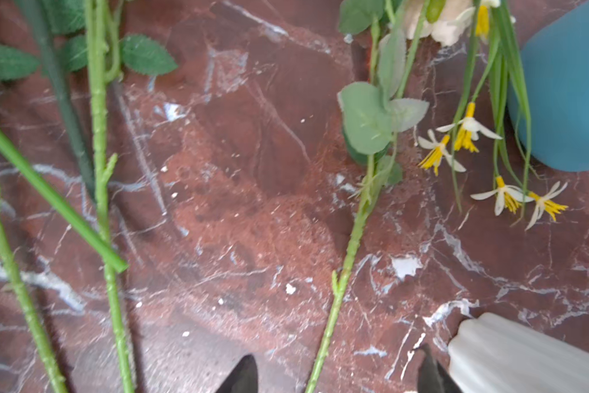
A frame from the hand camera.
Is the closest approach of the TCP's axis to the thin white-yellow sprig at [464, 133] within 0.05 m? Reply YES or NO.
NO.
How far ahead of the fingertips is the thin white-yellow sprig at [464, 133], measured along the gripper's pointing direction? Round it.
The thin white-yellow sprig at [464, 133]: 11 cm.
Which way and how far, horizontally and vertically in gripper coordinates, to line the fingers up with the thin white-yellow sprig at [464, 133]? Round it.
Shift 7 cm to the right and 5 cm up.
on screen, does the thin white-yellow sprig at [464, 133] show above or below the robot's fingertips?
In the picture, the thin white-yellow sprig at [464, 133] is above the robot's fingertips.
